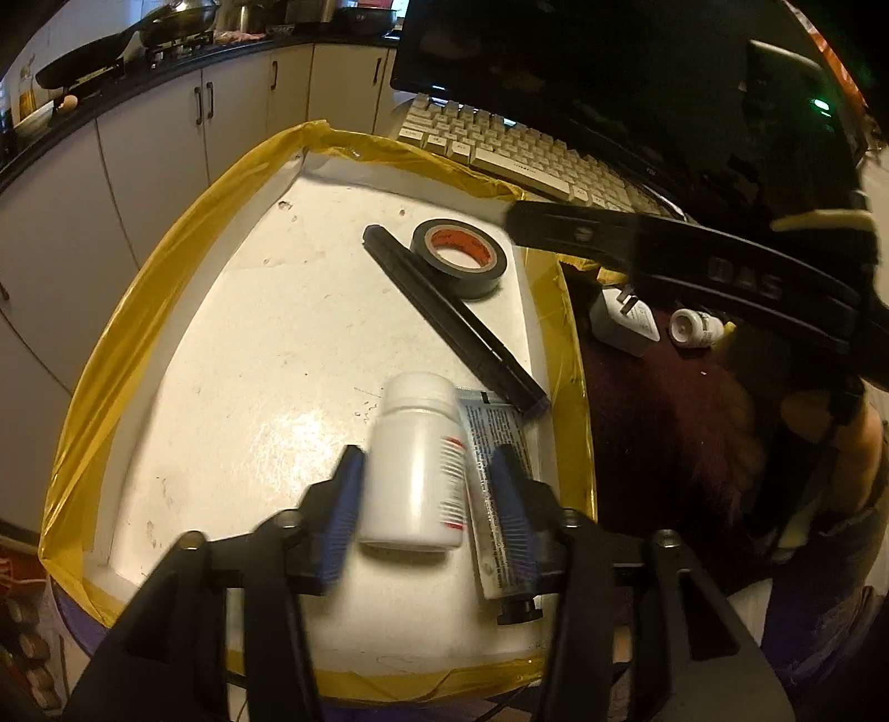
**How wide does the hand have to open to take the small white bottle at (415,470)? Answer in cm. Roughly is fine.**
I'd put it at 3 cm.

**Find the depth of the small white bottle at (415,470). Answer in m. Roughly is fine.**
About 0.10 m from the camera.

